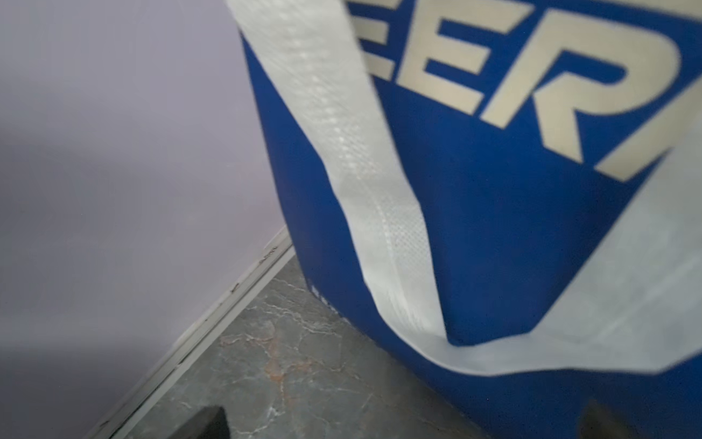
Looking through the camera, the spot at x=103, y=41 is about 22.7 centimetres away.
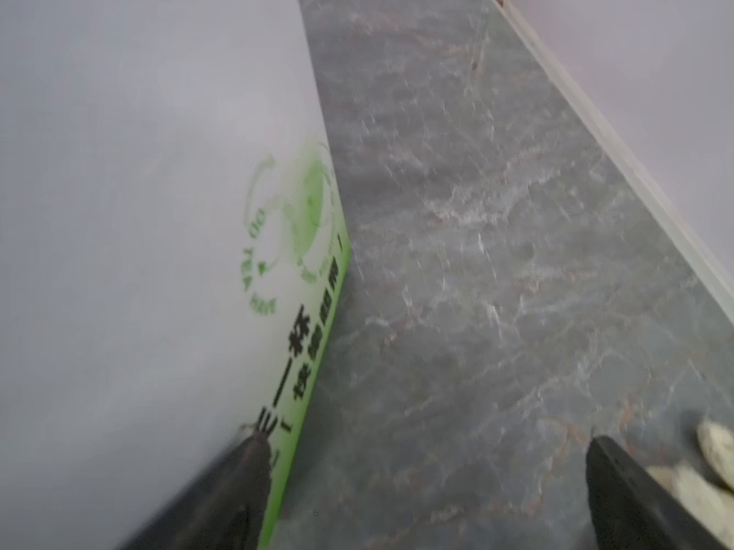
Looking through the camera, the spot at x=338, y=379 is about 18.1 centimetres away.
